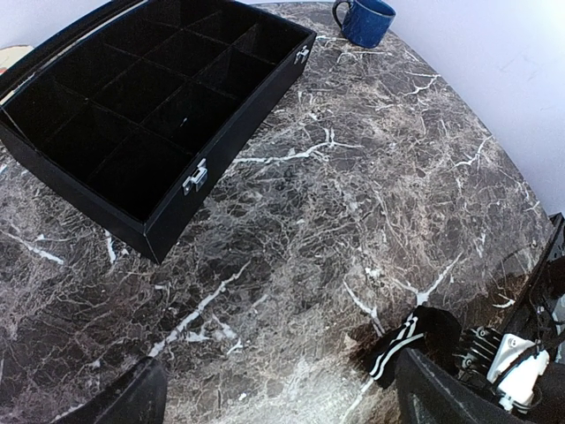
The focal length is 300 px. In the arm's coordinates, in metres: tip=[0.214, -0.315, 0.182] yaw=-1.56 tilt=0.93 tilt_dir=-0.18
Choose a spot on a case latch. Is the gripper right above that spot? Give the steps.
Case latch: at (197, 180)
Where the gripper would land: (233, 365)
Offset right in the image ≈ -0.042 m
Offset up in the image ≈ 0.134 m
Image right, in the arm's axes = (cos(yaw), sin(yaw)) = (cos(-1.56), sin(-1.56)) = (0.011, -1.000)
Image up, in the arm's axes = (-sin(yaw), cos(yaw)) = (1.000, 0.011)
Move = offset right × image right + offset up × image up = -0.042 × (0.011, -1.000) + 0.134 × (1.000, 0.011) = (0.134, 0.043) m
Goal = tip + move = (0.214, -0.315) + (0.134, 0.043) = (0.348, -0.272) m
Length of the move = √(0.134² + 0.043²) = 0.141 m
Lined up (within 0.02 m)? 0.141 ≥ 0.02, so no
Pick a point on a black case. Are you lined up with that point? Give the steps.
Black case: at (126, 94)
Where the gripper would land: (233, 365)
Offset right in the image ≈ -0.146 m
Offset up in the image ≈ 0.269 m
Image right, in the arm's axes = (cos(yaw), sin(yaw)) = (cos(-1.56), sin(-1.56)) = (0.011, -1.000)
Image up, in the arm's axes = (-sin(yaw), cos(yaw)) = (1.000, 0.011)
Move = offset right × image right + offset up × image up = -0.146 × (0.011, -1.000) + 0.269 × (1.000, 0.011) = (0.267, 0.149) m
Goal = tip + move = (0.214, -0.315) + (0.267, 0.149) = (0.481, -0.166) m
Length of the move = √(0.267² + 0.149²) = 0.306 m
Lined up (within 0.02 m)? 0.306 ≥ 0.02, so no
